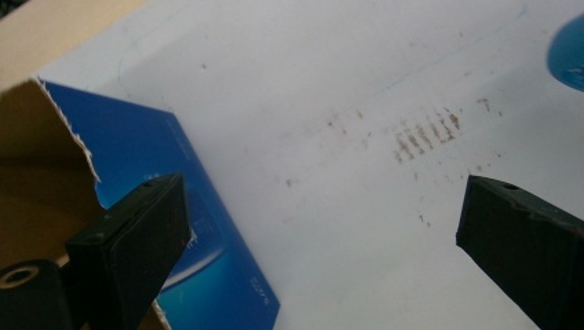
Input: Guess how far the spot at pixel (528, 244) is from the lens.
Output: 70 mm
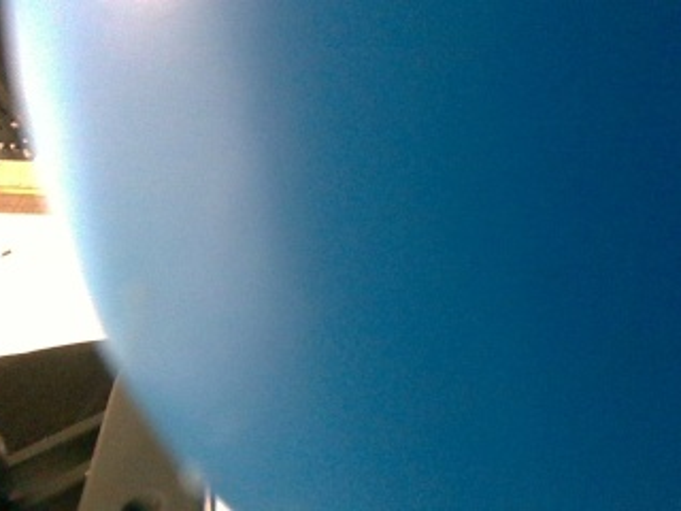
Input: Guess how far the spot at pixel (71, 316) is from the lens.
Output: 1105 mm
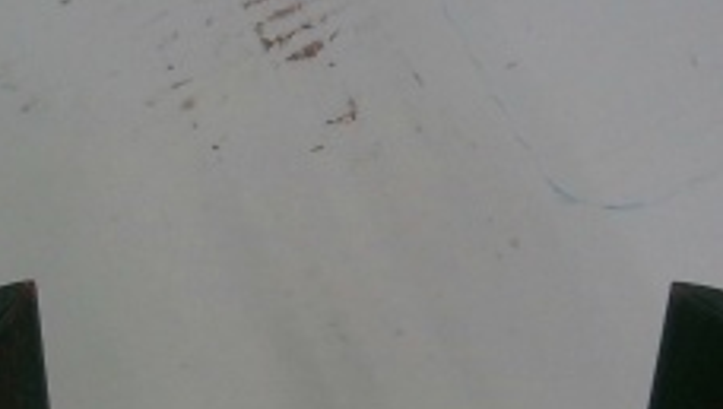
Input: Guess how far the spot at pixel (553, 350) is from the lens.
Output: 263 mm
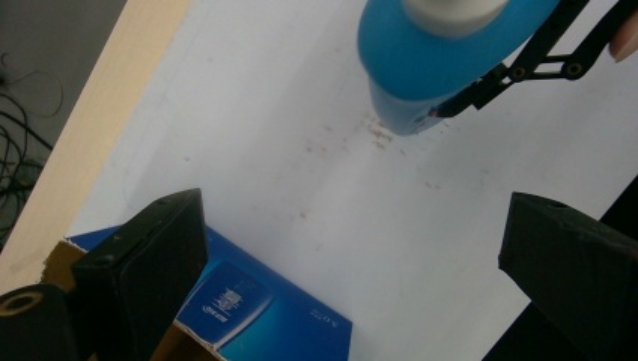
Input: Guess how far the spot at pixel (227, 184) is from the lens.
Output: 389 mm
